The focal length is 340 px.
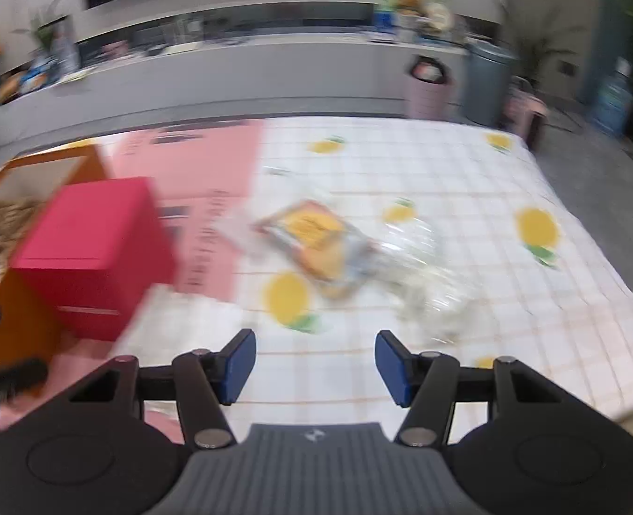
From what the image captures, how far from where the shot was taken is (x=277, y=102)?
1651mm

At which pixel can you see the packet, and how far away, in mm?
[318,238], 366 mm

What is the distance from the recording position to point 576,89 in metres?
1.767

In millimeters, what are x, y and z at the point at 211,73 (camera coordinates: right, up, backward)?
(-537, 935, -1552)

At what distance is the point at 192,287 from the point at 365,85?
5.275 feet

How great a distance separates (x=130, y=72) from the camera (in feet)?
4.860

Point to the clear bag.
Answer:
(425, 275)

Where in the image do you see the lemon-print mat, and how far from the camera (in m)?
(462, 163), 0.524 m

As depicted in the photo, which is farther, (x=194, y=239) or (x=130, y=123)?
(x=130, y=123)

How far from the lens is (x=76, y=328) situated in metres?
0.294

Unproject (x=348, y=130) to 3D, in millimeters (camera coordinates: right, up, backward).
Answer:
(56, 224, -589)

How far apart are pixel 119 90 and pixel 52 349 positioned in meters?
1.814

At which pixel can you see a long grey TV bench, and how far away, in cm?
(229, 79), 158.5 cm

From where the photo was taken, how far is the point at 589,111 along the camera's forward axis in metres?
1.802

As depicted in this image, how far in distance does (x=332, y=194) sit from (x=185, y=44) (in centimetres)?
169.0

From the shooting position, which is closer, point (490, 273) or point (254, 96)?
point (490, 273)

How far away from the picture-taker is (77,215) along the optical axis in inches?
10.41

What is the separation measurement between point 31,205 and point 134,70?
1515 mm

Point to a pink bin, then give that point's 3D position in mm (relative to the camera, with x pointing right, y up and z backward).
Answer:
(430, 93), at (481, 690, -1310)

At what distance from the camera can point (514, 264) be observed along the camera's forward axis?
0.379 metres

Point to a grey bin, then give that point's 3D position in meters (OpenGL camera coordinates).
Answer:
(486, 79), at (0.813, 0.847, -1.375)

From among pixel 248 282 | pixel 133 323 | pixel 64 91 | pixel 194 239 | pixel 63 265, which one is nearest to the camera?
pixel 63 265

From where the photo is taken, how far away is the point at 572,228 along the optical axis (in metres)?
0.426
